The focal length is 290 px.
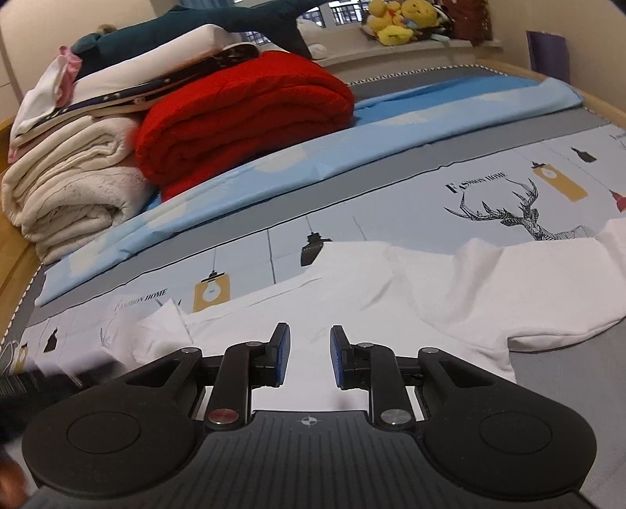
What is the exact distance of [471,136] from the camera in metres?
0.535

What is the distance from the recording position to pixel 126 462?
0.037 meters

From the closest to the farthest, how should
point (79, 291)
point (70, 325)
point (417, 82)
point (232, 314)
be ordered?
point (232, 314) < point (70, 325) < point (79, 291) < point (417, 82)

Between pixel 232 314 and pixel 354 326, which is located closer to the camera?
pixel 354 326

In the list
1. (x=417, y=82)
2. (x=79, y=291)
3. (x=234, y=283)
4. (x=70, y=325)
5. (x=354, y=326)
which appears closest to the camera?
(x=354, y=326)

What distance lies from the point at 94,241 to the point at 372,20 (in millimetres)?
1480

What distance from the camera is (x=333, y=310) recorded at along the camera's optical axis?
33.5 centimetres

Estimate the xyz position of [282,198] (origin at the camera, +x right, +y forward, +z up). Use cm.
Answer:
(-5.2, 55.4, 12.3)

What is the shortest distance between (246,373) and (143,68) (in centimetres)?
85.5

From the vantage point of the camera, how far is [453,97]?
2.341ft

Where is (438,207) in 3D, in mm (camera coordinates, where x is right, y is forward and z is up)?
(194, 409, 84)

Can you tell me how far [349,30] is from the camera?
1459 mm

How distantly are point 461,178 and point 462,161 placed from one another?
67 millimetres

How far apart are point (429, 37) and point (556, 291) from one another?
1353 mm

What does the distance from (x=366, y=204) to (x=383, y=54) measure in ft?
3.197

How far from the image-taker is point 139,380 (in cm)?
6.9

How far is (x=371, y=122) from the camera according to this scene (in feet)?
2.309

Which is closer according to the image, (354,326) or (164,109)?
(354,326)

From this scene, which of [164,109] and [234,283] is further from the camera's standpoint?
[164,109]

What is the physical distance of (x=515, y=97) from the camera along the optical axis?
1.886 ft

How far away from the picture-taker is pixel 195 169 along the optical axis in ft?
2.288

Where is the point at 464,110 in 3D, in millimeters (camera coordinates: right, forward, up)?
(384, 585, 380)

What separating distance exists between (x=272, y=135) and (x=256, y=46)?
10.92 inches
